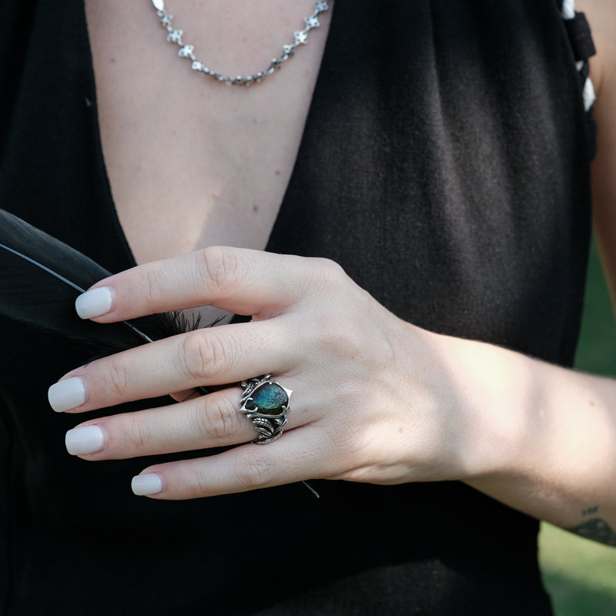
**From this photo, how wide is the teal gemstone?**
1.2 cm

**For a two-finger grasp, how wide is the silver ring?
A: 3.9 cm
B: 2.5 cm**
B

